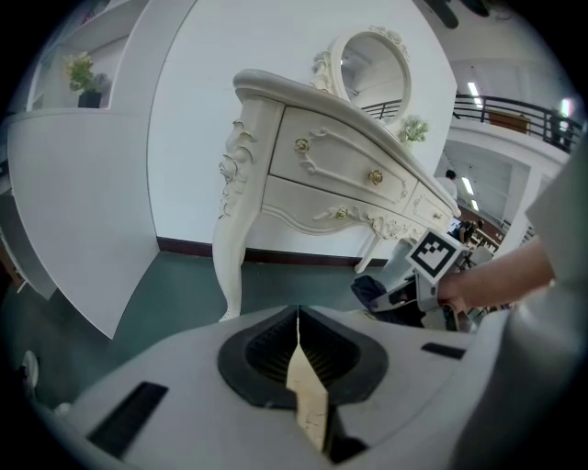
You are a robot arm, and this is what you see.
Question: So how far away from us is the spot at (254, 291) in this picture (inches)? Just the number.
Answer: 28

Question: Estimate how far the spot at (342, 173) lies from the spot at (376, 205) in the physical scene. (in inches) Just the number.
Answer: 6

Question: Which object lies further away from the lens, the spot at (347, 202) or the spot at (275, 300)?
Answer: spot at (275, 300)

Question: Say which is more distant from the camera: the spot at (280, 240) or the spot at (194, 176).
Answer: spot at (280, 240)

Question: Can you measure the spot at (347, 202) to the spot at (280, 240) (inches)? Just the number.
Answer: 25

Question: whats closer to the camera the spot at (342, 173) or the spot at (376, 205)
Answer: spot at (342, 173)

Question: How far is the spot at (254, 291) away from the spot at (194, 176) (inches)? Just the number.
Answer: 26

